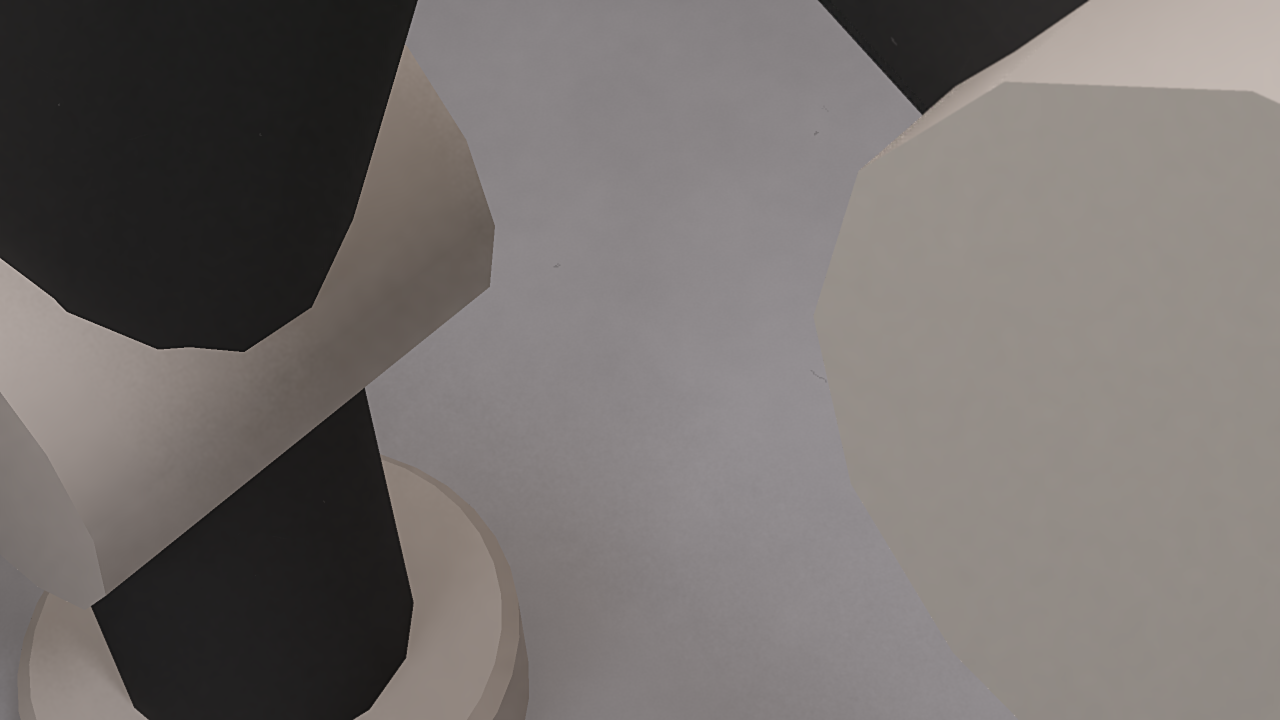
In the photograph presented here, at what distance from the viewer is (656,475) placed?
0.59 meters

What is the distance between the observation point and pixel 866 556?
1.877ft

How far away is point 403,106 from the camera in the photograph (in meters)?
0.41

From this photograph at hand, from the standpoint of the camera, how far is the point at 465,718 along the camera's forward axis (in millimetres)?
504

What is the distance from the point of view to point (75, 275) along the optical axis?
14.03 inches

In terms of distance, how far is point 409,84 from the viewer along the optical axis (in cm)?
40.8

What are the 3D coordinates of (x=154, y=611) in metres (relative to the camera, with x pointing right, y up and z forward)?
(-0.106, -0.055, 0.458)

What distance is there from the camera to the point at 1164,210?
6.03 inches

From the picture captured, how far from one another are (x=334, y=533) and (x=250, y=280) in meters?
0.11

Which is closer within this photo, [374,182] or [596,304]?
[374,182]

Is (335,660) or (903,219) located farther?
(335,660)

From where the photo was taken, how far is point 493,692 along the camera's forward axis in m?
0.51

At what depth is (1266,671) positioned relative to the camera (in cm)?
17.8

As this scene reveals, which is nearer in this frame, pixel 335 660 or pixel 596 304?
pixel 335 660

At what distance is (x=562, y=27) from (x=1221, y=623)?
1.878 feet

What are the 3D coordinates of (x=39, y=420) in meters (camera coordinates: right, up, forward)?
(-0.104, -0.011, 0.366)

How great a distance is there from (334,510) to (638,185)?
244 millimetres

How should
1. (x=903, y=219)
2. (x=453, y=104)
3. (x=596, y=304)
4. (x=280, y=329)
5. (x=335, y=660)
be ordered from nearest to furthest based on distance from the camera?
(x=903, y=219) → (x=280, y=329) → (x=335, y=660) → (x=596, y=304) → (x=453, y=104)

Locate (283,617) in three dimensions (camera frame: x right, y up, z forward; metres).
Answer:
(-0.079, -0.057, 0.464)

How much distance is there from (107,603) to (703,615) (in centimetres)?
16.6

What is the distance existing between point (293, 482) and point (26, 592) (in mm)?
175

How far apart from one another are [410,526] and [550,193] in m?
0.17

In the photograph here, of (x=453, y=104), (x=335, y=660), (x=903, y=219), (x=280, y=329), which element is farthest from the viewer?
(x=453, y=104)
